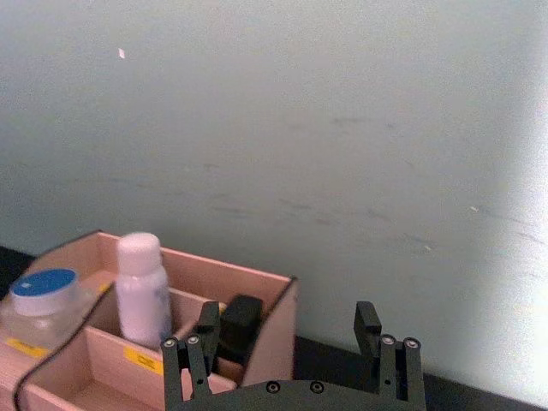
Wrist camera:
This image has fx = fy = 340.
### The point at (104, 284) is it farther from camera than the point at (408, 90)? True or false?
true

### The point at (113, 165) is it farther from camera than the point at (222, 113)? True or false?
true

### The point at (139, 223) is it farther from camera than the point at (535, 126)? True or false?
true

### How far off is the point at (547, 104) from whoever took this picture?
0.299 m

